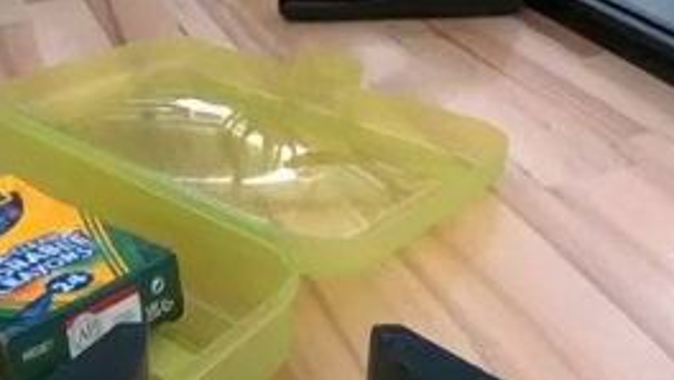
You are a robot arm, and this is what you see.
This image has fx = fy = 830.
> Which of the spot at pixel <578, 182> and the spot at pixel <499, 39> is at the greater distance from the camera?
The spot at pixel <499, 39>.
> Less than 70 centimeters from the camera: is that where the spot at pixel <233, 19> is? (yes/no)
Yes.
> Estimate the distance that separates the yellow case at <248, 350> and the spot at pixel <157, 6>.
36.2 centimeters.
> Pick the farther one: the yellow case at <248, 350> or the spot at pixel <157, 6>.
The spot at pixel <157, 6>.
